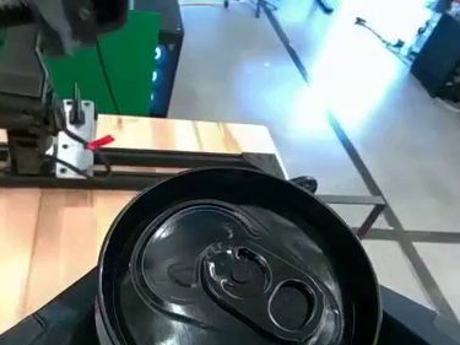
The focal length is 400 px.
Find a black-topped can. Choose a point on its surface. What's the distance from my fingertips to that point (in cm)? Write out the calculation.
Where the fingertips would meet: at (231, 284), depth ≈ 10.9 cm
Black-topped can: at (234, 301), depth ≈ 7.7 cm
Ahead = object depth - fingertip depth = 7.7 - 10.9 = -3.2 cm
Right of the fingertips ≈ -0.2 cm
Down from the fingertips ≈ -0.2 cm
Total distance = √(ahead² + right² + down²) = √((-3.2)² + (-0.2)² + (-0.2)²) = 3.2 cm
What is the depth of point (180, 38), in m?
1.84
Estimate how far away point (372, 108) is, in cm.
276.6
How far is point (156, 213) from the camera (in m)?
0.09
